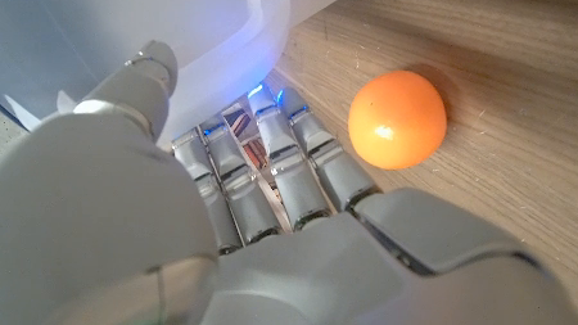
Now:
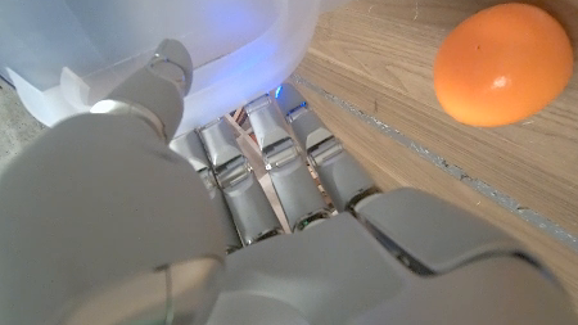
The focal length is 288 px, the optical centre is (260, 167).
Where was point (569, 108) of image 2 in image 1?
[458, 162]
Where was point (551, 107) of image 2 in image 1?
[447, 159]
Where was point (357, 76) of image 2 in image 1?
[322, 108]
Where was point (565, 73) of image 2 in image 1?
[436, 133]
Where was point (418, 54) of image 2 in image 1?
hidden
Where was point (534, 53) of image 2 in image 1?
[409, 114]
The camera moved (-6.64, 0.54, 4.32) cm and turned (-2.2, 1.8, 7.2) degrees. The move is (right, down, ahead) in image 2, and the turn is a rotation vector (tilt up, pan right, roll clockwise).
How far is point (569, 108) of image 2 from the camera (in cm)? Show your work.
Same point in image 1: (458, 162)
Lens distortion: small
Corrected for the turn = (458, 162) rotated by (2.2, -1.8, -7.2) degrees = (443, 127)
Disparity in x = 443 - 569 = -126 px
Pixels from centre = 443 - 260 = 183 px
Depth = (focal length × move right - pixels from centre × move ahead) / disparity = (288 × (-6.64) - 183 × 4.32) / (-126) = (-1912.32 - 790.56) / (-126) = -2702.88 / (-126) = 21.5 cm
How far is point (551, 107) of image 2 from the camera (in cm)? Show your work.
Same point in image 1: (447, 159)
Lens distortion: small
Corrected for the turn = (447, 159) rotated by (2.2, -1.8, -7.2) degrees = (432, 126)
Disparity in x = 432 - 551 = -119 px
Pixels from centre = 432 - 260 = 172 px
Depth = (focal length × move right - pixels from centre × move ahead) / disparity = (288 × (-6.64) - 172 × 4.32) / (-119) = (-1912.32 - 743.04) / (-119) = -2655.36 / (-119) = 22.3 cm
